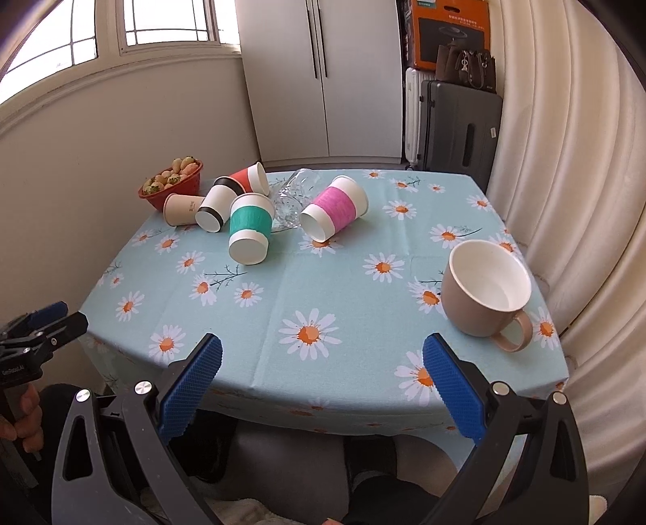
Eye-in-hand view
From the camera, how far is the strawberry bowl at pixel (172,188), in inches? Just the number.
18.3
how far is point (334,64) from the strawberry bowl at pixel (172,188) in real life
I need it in inches. Just the number.
52.7
I need to know which of point (334,64) and the beige mug at pixel (485,293) is farther from the camera.
point (334,64)
Give the depth of point (387,183) relative to the camera. I need it in inches. Just the number.
19.5
